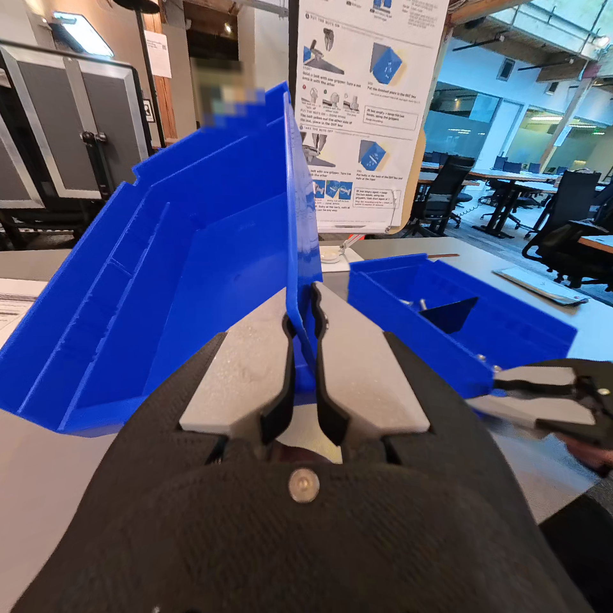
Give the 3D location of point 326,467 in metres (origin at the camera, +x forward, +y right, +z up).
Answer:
(0.052, 0.004, -0.033)

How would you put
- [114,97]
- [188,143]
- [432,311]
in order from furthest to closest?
[114,97] > [432,311] > [188,143]

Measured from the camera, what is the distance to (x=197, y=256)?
1.047 feet

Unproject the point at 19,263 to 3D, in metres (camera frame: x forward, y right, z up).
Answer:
(0.540, -0.602, 0.091)

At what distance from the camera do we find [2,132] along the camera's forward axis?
627 millimetres

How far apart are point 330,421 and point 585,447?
13.48 inches

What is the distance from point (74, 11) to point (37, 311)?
317.58 inches

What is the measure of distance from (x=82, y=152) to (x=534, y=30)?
25.547ft

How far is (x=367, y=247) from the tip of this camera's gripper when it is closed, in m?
0.75

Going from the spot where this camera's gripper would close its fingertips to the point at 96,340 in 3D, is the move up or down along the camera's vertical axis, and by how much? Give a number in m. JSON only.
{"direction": "down", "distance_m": 0.042}

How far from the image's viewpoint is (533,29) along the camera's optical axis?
4.70 meters

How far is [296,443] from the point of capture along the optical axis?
29.3cm

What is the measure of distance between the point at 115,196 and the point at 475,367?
439mm

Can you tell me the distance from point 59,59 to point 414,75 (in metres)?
0.77

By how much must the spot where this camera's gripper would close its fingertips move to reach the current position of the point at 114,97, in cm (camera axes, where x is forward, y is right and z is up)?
(48.0, -47.2, 49.9)

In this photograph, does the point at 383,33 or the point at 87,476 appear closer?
the point at 87,476

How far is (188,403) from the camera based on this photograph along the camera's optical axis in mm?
69

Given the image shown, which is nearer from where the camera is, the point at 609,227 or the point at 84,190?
the point at 84,190

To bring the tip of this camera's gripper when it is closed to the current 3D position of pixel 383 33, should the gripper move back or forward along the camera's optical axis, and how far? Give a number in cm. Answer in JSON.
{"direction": "forward", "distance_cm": 30.6}

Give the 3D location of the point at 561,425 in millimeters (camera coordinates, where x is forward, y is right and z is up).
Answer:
(237, 235, -109)

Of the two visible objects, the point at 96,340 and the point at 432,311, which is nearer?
the point at 96,340

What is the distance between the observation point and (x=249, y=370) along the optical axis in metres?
0.08

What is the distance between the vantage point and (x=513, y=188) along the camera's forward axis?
12.543 ft

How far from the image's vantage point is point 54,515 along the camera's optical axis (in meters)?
0.22

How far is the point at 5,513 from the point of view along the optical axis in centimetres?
21.8

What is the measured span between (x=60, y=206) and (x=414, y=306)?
2145mm

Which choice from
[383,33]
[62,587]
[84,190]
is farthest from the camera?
[84,190]
